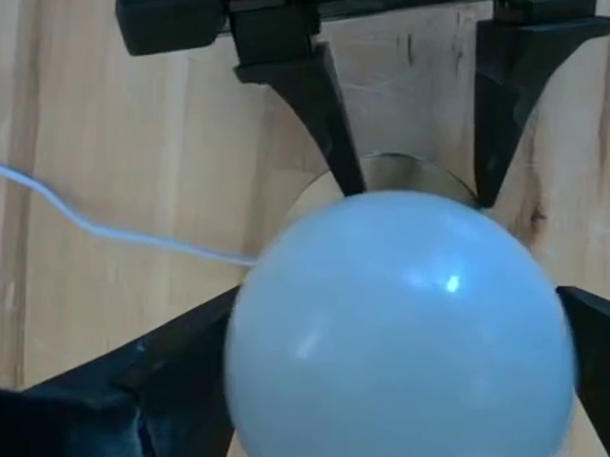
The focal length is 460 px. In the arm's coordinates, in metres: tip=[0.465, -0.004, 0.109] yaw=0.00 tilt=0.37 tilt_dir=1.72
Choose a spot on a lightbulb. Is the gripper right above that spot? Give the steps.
Lightbulb: at (397, 334)
Where the gripper would land: (395, 304)
Gap right in the picture ≈ 0.000 m
Gap up in the picture ≈ 0.001 m
Picture right, in the arm's axes = (cos(yaw), sin(yaw)) = (cos(0.00), sin(0.00)) = (1.000, 0.000)
Picture up, in the arm's axes = (-sin(yaw), cos(yaw)) = (0.000, 1.000)
Move = gap right * picture right + gap up * picture up = 0.000 * (1.000, 0.000) + 0.001 * (0.000, 1.000) = (0.000, 0.001) m
New position = tip + move = (0.465, -0.004) + (0.000, 0.001) = (0.465, -0.003) m
Length of the move = sqrt(0.000^2 + 0.001^2) = 0.001 m
Lined up (within 0.02 m)? 0.001 < 0.02, so yes
